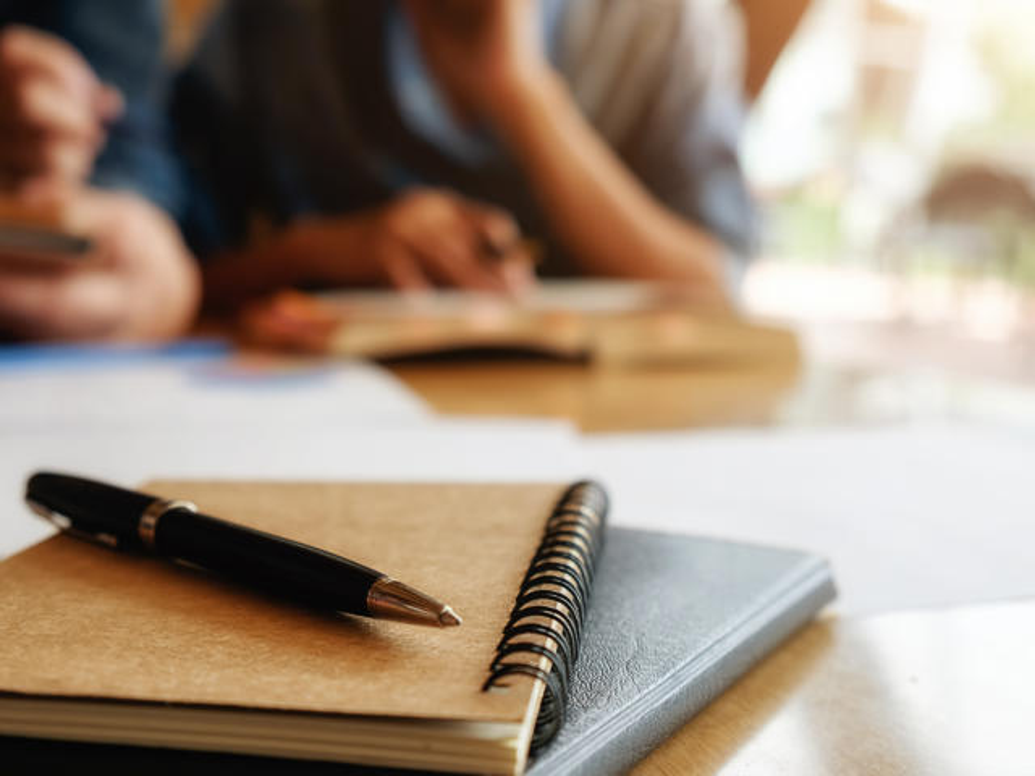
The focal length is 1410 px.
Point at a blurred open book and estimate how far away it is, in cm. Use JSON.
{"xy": [524, 324], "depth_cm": 105.3}
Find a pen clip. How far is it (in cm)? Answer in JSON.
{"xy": [68, 524], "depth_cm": 45.5}
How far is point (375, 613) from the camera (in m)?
0.366
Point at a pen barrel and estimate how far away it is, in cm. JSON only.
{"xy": [266, 561], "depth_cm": 38.7}
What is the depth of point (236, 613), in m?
0.381
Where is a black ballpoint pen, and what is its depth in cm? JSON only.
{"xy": [227, 550], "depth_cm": 39.6}
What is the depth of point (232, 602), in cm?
38.9
